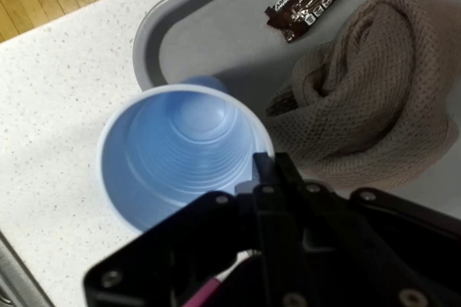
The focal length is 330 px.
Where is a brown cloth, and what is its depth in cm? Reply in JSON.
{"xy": [372, 107], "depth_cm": 23.2}
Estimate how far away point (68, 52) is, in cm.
30.2
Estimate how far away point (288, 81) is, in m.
0.298
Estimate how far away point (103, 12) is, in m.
0.290
